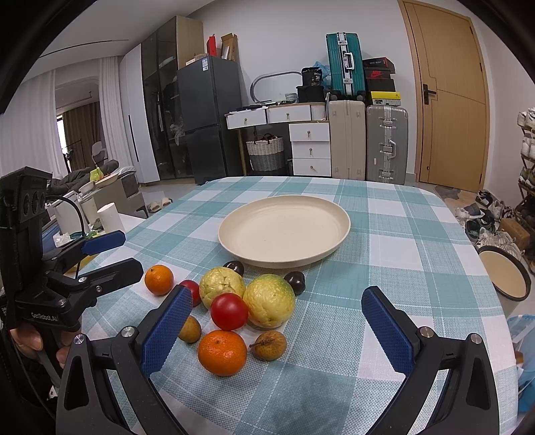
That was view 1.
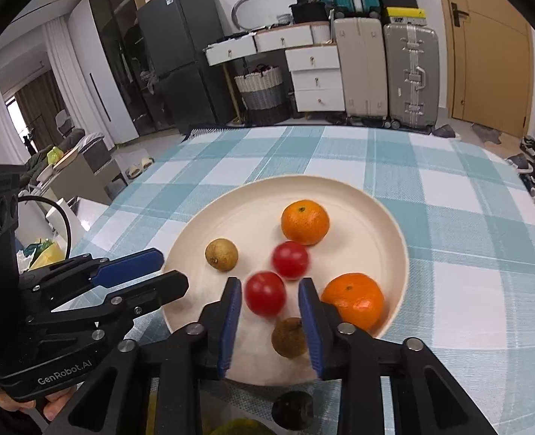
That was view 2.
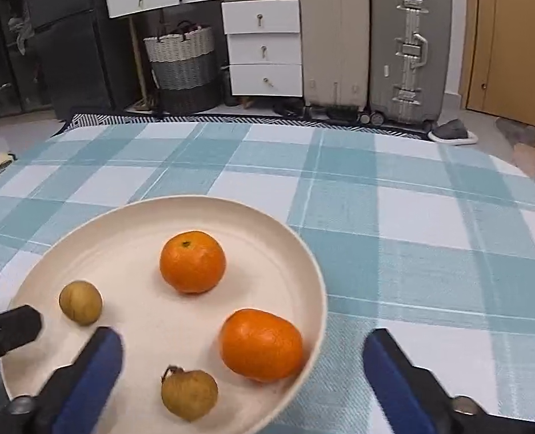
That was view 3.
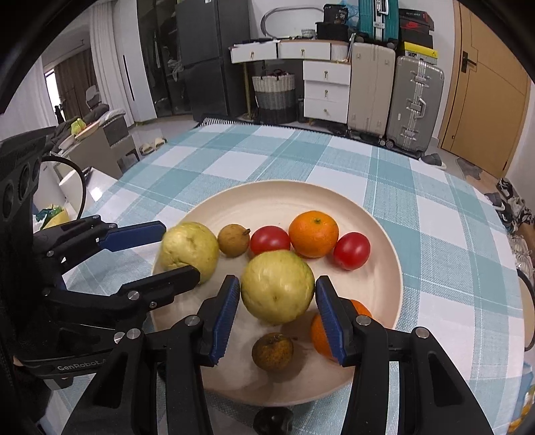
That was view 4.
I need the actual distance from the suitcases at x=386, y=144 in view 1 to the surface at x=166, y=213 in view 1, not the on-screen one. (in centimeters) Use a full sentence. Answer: In the real scene, the suitcases at x=386, y=144 in view 1 and the surface at x=166, y=213 in view 1 are separated by 163.6 cm, point to point.
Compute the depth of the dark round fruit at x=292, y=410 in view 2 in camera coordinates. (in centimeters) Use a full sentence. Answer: The dark round fruit at x=292, y=410 in view 2 lies at roughly 9.4 cm from the camera.
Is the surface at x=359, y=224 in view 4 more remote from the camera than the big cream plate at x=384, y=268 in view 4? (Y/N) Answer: Y
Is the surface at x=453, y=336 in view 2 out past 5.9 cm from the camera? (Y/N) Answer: Y
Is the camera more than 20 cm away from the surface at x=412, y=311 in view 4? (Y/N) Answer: N
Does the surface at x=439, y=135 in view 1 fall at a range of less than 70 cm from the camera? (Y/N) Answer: N
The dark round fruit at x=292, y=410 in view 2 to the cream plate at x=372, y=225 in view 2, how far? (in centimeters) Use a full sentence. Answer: The direct distance between the dark round fruit at x=292, y=410 in view 2 and the cream plate at x=372, y=225 in view 2 works out to 16.1 cm.
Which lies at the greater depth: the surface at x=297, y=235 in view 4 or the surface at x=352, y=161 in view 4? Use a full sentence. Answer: Ranking the surface at x=297, y=235 in view 4 and the surface at x=352, y=161 in view 4 by depth, the farther comes out as the surface at x=352, y=161 in view 4.
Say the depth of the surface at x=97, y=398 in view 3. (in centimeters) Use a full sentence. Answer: The surface at x=97, y=398 in view 3 sits 8.0 cm from the camera.
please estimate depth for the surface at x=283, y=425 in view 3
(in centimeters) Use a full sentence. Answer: The surface at x=283, y=425 in view 3 is at a depth of 15.5 cm.
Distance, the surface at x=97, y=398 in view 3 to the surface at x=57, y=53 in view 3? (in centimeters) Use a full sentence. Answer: The surface at x=57, y=53 in view 3 lies at a distance from the surface at x=97, y=398 in view 3 of about 222.2 cm.
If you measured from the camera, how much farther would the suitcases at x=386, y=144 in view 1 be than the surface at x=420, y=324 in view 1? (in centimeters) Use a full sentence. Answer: The depth offset of the suitcases at x=386, y=144 in view 1 relative to the surface at x=420, y=324 in view 1 is 123.2 cm.
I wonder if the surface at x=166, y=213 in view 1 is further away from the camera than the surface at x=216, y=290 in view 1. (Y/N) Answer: Y
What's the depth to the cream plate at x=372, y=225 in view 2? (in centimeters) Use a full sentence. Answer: Relative to the camera, the cream plate at x=372, y=225 in view 2 sits at a depth of 19.3 cm.
